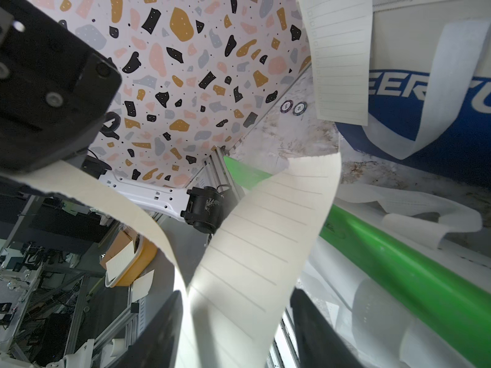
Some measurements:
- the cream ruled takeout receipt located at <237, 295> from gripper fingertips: 0.3 in
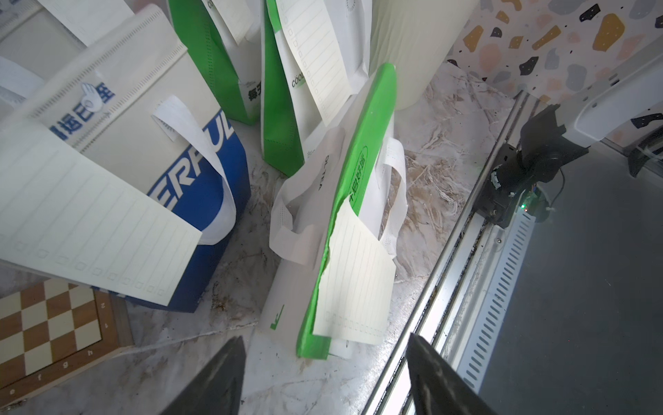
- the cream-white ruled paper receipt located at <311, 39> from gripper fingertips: 11.0 in
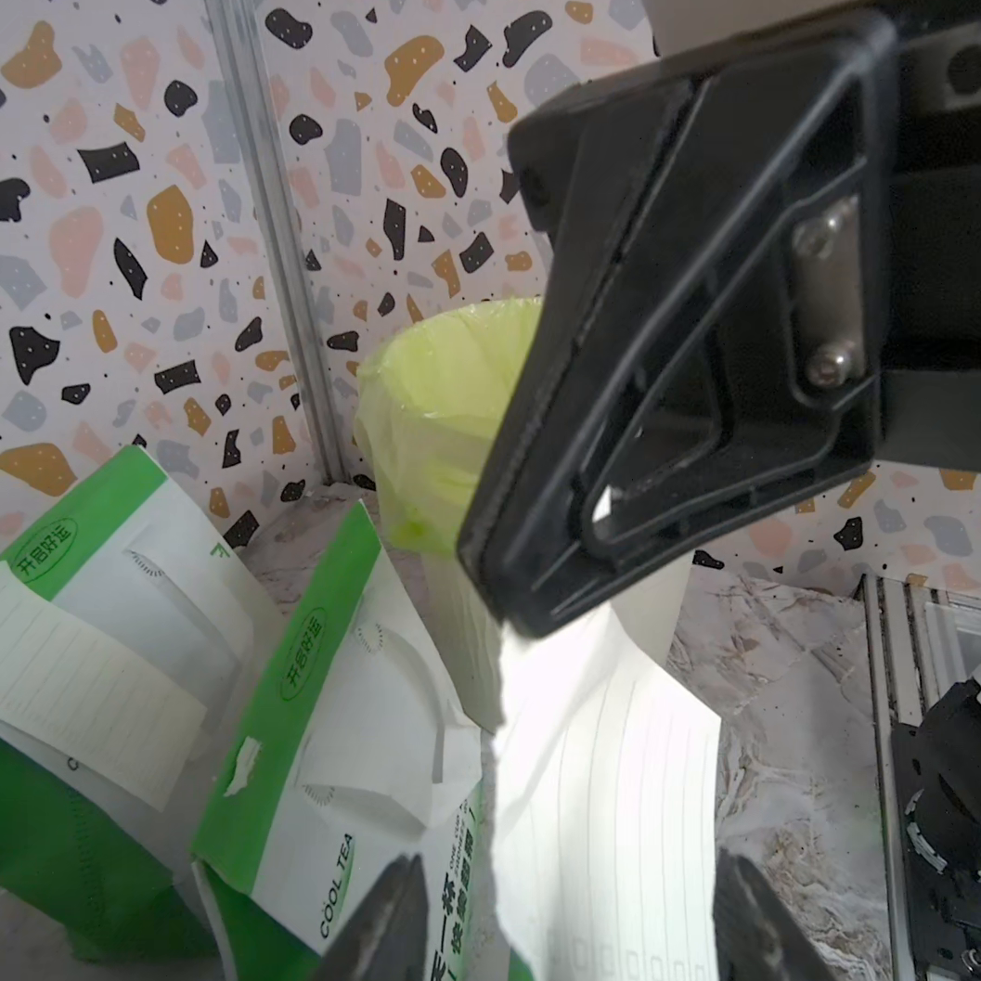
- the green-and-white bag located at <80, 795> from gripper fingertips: 14.1 in
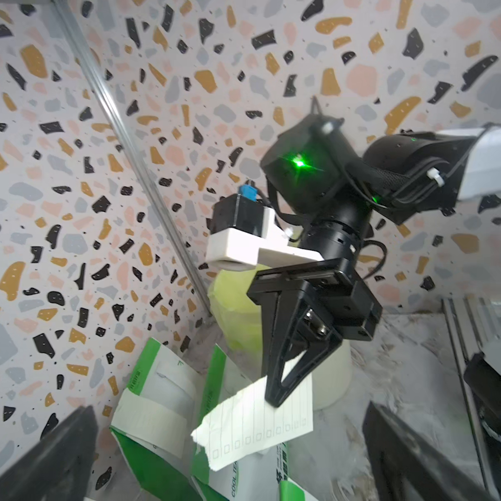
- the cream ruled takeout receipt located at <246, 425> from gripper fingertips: 5.1 in
